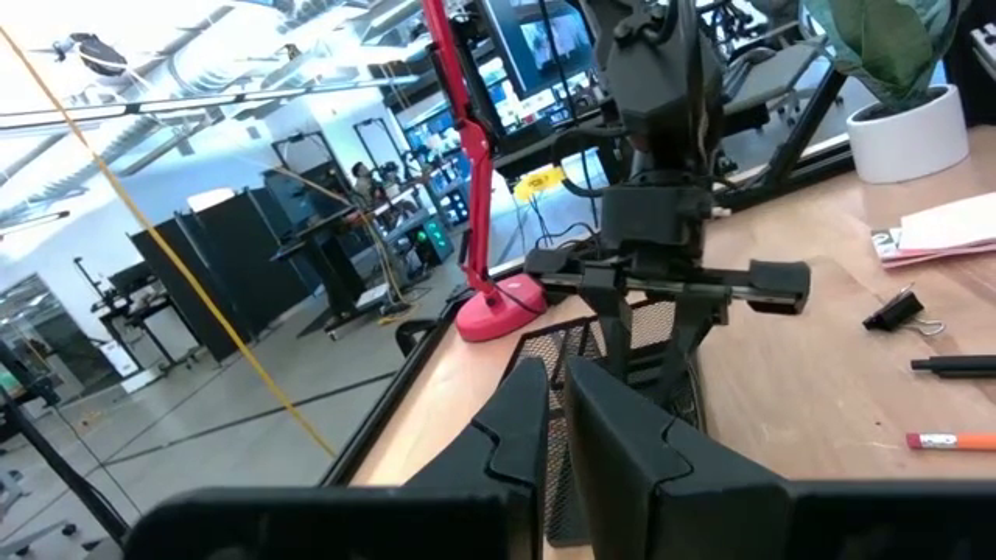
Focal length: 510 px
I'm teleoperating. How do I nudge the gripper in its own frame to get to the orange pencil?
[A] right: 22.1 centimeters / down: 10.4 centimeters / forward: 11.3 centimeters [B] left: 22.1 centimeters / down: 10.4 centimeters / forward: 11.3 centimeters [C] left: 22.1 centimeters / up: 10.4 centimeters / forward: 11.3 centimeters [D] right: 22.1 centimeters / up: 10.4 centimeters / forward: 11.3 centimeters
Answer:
A
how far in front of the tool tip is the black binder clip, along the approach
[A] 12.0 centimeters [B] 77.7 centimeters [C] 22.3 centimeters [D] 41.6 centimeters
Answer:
C
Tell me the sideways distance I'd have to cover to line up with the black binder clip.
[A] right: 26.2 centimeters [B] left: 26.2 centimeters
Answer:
A
